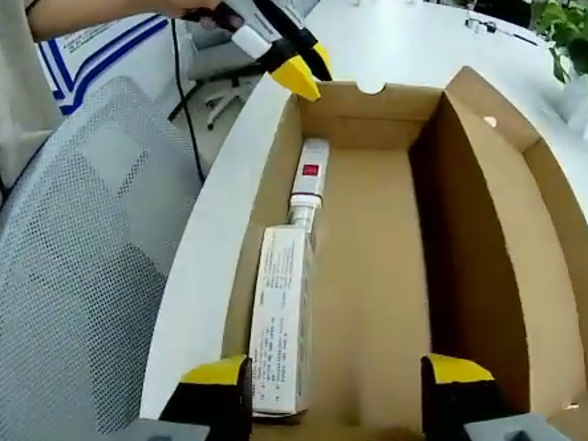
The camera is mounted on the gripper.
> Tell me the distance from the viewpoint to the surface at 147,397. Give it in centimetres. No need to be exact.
It's roughly 18 centimetres from the lens.
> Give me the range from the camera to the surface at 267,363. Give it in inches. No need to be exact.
Somewhere near 5 inches.
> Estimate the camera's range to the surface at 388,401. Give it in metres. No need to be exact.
The camera is 0.16 metres from the surface at 388,401.
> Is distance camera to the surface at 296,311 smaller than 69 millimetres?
no
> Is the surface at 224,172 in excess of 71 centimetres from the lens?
no
